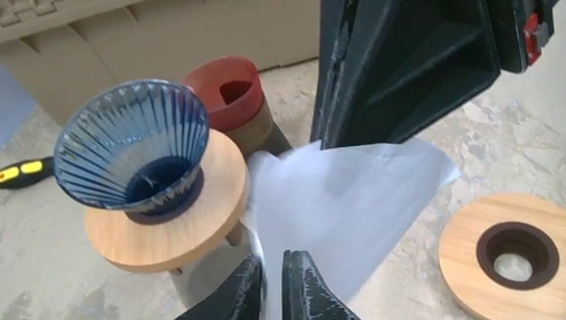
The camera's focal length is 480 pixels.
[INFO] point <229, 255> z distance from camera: 37.1 cm
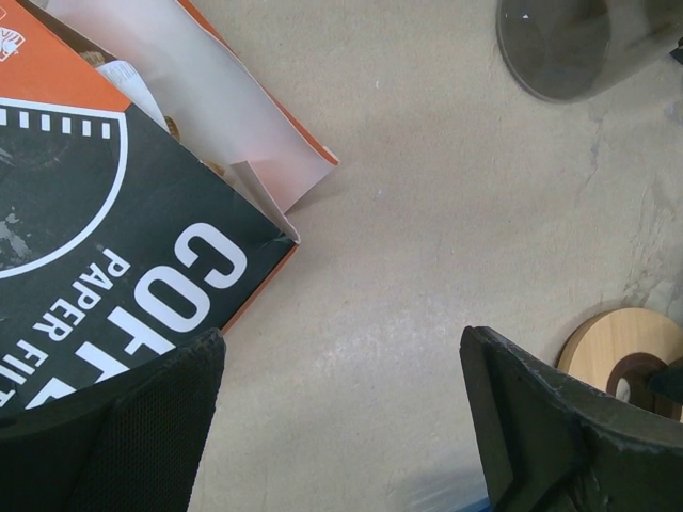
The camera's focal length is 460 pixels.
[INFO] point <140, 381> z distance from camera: 9.8 cm
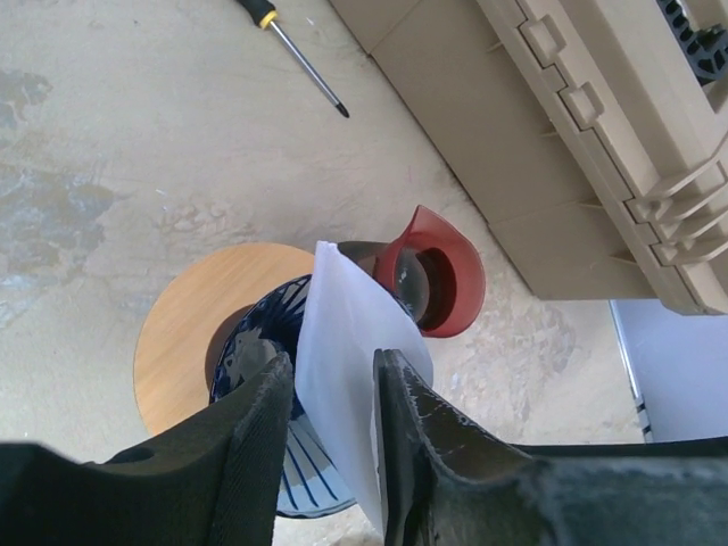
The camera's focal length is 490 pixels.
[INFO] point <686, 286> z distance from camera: 34.8 cm
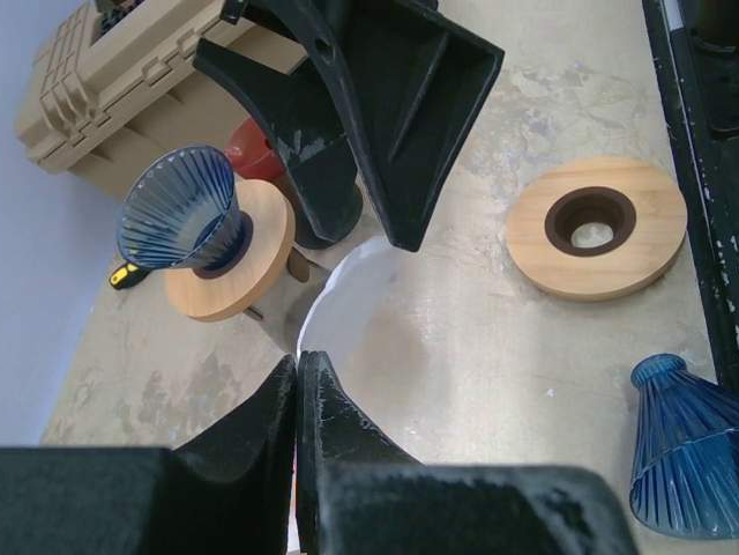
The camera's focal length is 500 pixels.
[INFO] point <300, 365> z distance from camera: 13.4 cm
